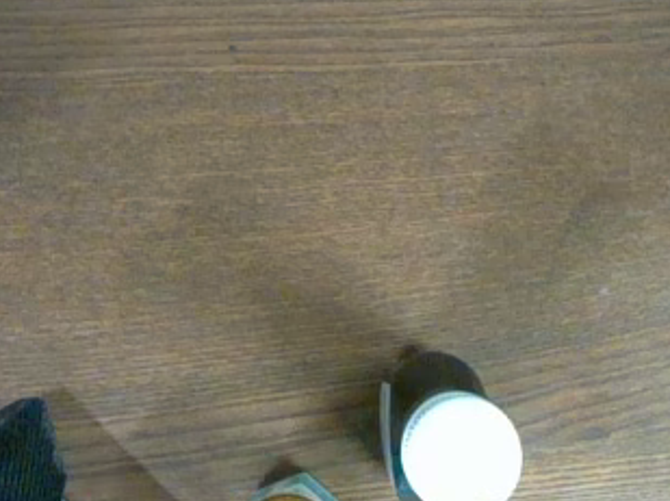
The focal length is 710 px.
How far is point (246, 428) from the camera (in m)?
0.280
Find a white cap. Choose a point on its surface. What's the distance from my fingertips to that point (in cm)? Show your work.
Where the fingertips would meet: pixel (396, 435), depth ≈ 9.5 cm
White cap: pixel (462, 452), depth ≈ 17.9 cm
Ahead = object depth − fingertip depth = 17.9 − 9.5 = 8.4 cm
Right of the fingertips ≈ 1.6 cm
Down from the fingertips ≈ 3.4 cm
Straight-line distance = √(ahead² + right² + down²) = √(8.4² + 1.6² + 3.4²) = 9.2 cm
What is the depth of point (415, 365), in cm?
27.1
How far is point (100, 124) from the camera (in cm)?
30.8
